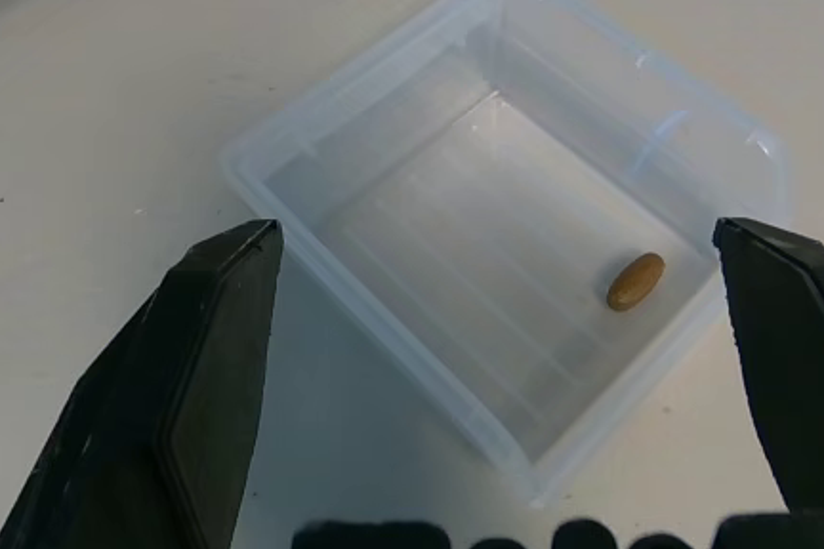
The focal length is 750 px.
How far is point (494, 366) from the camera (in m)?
0.20
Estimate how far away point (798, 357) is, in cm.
9.7
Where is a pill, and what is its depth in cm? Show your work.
Position in the image: (636, 281)
Edges: (609, 307), (660, 256)
Size in the image = √((660 − 609)² + (307 − 256)²) = 72 px
True size ≈ 2.1 cm
Depth = focal length × true size / size in the image = 750 × 2.1 / 72 = 21.9 cm
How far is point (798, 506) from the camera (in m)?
0.10
